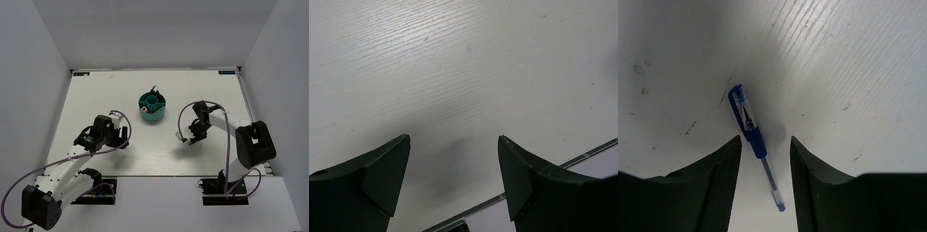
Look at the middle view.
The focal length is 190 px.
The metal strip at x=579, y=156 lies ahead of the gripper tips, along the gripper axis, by 5.7 centimetres.
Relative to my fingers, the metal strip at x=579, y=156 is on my right.
